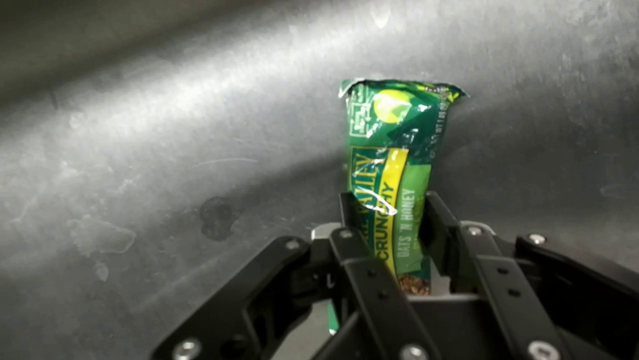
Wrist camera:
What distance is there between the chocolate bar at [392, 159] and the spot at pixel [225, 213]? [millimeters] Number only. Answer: 93
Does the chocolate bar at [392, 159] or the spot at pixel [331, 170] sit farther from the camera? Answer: spot at pixel [331, 170]
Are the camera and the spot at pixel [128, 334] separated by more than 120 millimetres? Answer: Yes
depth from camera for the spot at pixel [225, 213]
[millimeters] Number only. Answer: 190
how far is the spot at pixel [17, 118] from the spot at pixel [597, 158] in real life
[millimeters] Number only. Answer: 281
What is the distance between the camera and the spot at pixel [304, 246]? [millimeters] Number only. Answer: 121
